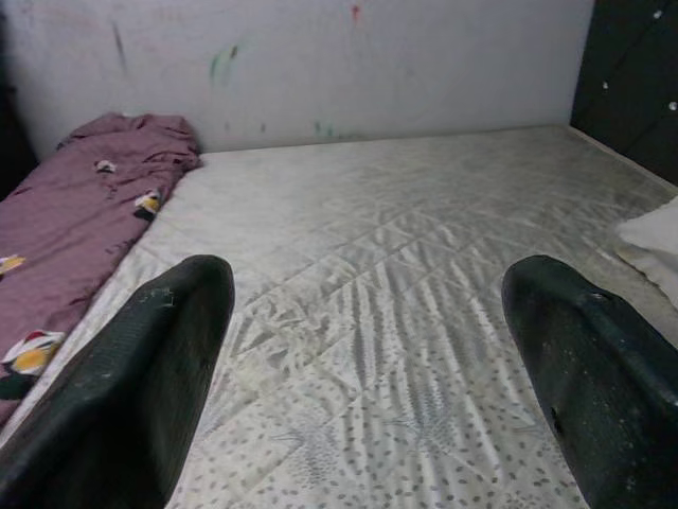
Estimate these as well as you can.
pixel [336, 264] compared to pixel [318, 483], nearer: Pixel [318, 483].
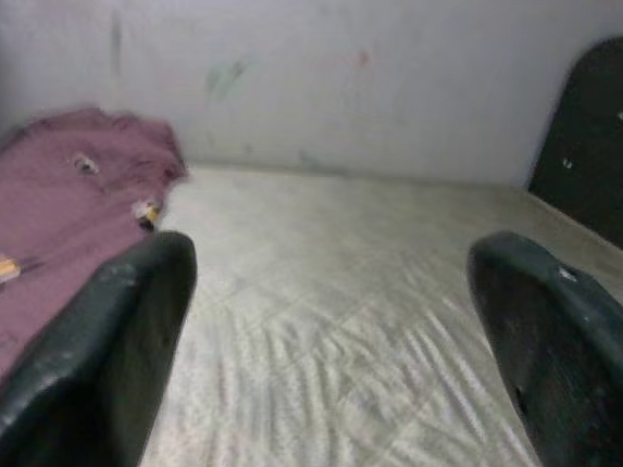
pixel [422, 450] compared to pixel [451, 256], nearer: Pixel [422, 450].
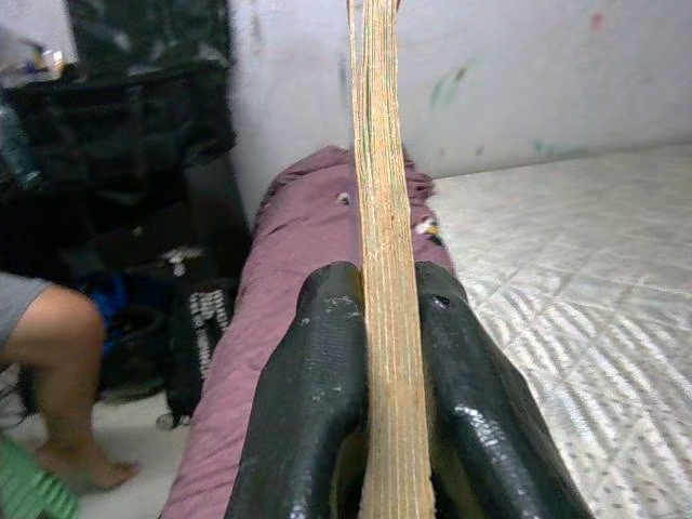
pixel [87, 183] compared to pixel [403, 266], nearer: Pixel [403, 266].
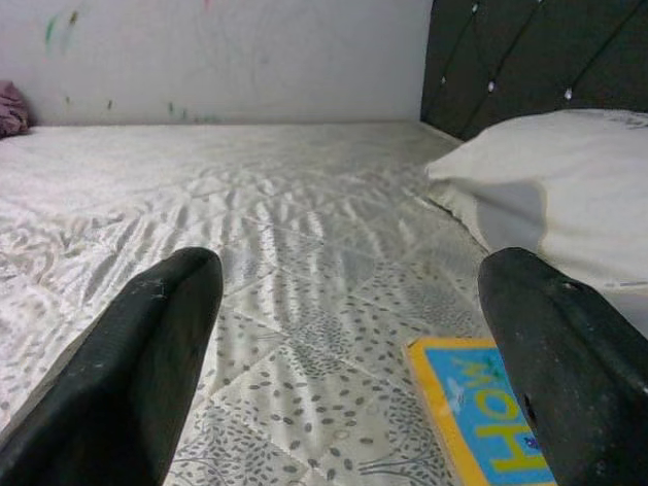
pixel [501, 447] compared to pixel [53, 34], nearer: Pixel [501, 447].
